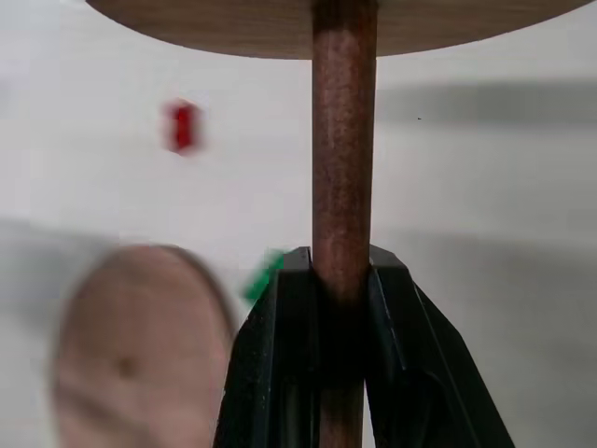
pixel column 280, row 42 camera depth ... 0.103 meters
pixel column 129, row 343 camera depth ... 0.219 meters
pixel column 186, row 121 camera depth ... 0.243 meters
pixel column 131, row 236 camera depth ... 0.248 meters
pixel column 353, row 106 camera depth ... 0.076 meters
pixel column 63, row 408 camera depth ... 0.235 meters
